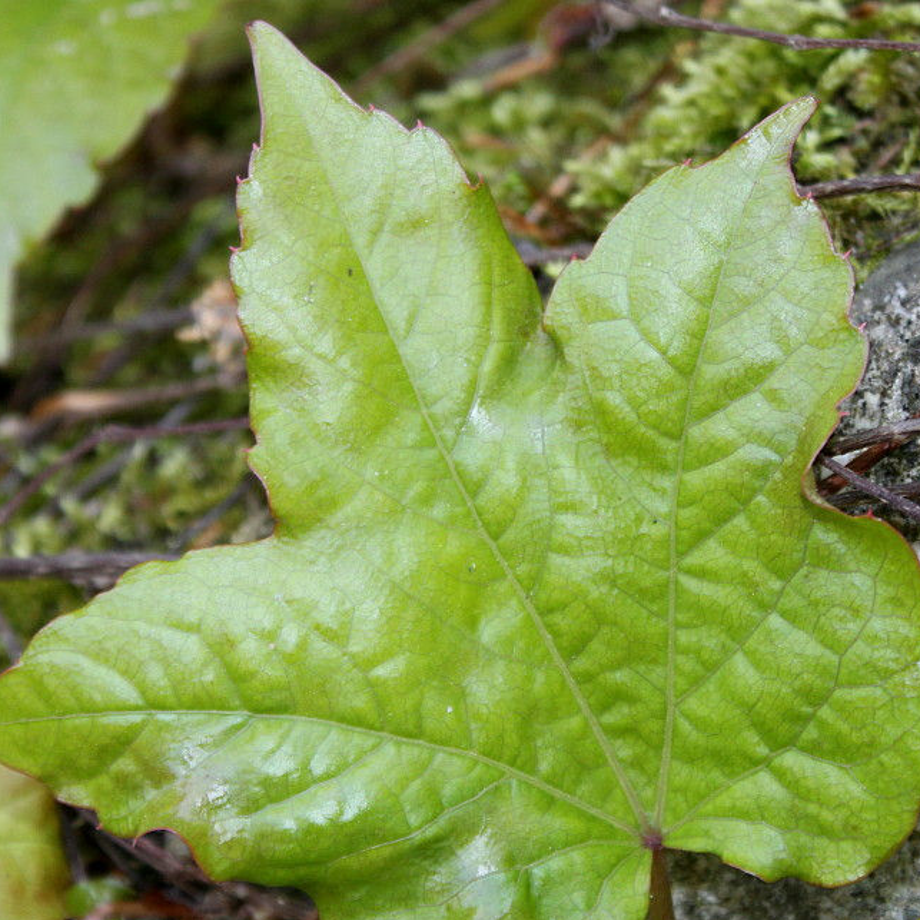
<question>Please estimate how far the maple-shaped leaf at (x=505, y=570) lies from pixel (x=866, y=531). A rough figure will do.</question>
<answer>Roughly 4cm.</answer>
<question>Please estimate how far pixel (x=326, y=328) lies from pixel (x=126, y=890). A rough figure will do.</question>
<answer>Roughly 9cm.</answer>
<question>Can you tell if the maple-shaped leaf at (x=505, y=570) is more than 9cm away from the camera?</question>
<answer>yes</answer>
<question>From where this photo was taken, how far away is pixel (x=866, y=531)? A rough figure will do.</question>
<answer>About 16cm.</answer>
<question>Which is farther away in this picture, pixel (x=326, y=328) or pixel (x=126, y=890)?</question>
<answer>My answer is pixel (x=126, y=890).</answer>
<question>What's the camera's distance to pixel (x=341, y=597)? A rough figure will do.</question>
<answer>I'd estimate 17cm.</answer>
